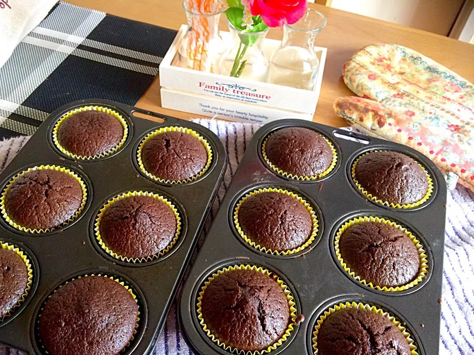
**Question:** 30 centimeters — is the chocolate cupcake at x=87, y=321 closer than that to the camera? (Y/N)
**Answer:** N.

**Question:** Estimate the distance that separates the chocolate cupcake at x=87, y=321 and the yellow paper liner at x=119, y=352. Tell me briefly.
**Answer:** Approximately 3.3 centimeters.

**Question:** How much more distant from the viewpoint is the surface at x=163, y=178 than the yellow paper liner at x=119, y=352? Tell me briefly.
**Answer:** Roughly 9.8 centimeters farther from the camera.

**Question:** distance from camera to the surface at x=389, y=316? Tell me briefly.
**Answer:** 49.0 centimeters or so.

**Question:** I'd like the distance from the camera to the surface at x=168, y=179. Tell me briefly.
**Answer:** Approximately 56.0 centimeters.

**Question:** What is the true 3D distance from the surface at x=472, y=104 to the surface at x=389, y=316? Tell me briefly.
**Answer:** About 31.0 centimeters.

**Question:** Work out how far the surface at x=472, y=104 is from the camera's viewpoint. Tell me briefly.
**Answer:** 68.6 centimeters.

